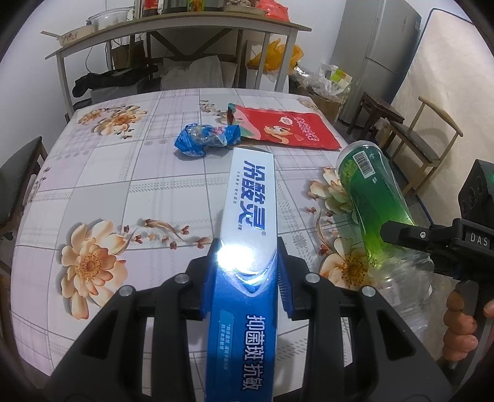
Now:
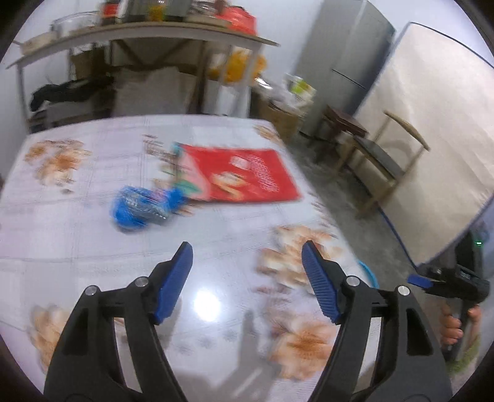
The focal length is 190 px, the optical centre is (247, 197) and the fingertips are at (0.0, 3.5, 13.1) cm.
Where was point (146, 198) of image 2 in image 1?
[208, 131]
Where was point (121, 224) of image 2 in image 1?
[183, 152]
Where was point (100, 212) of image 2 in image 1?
[160, 147]
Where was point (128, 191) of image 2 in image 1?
[191, 126]
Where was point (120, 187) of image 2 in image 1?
[179, 131]
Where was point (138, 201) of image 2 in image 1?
[200, 133]
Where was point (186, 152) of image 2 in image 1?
[239, 109]
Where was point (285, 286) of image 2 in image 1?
[332, 211]
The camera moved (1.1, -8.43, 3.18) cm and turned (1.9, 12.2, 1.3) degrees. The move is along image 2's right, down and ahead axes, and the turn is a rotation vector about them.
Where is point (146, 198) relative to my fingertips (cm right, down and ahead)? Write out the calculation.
Same point in image 1: (208, 131)
Lens distortion: too large to triangulate
Depth by eye ~ 20.1 cm
Right of the camera ~ -11.9 cm
Down from the camera ~ 0.2 cm
Offset = (right, down, depth) - fingertips = (-11.9, 0.2, 20.1) - (0.0, 3.5, 13.1) = (-11.9, -3.3, 7.0) cm
Between the fingers? no
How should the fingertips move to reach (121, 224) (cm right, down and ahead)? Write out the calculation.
Same point in image 1: (183, 152)
Lens distortion: too large to triangulate
Depth by eye ~ 19.0 cm
Right of the camera ~ -15.1 cm
Down from the camera ~ 3.2 cm
Offset = (right, down, depth) - fingertips = (-15.1, 3.2, 19.0) - (0.0, 3.5, 13.1) = (-15.1, -0.3, 5.9) cm
Between the fingers? no
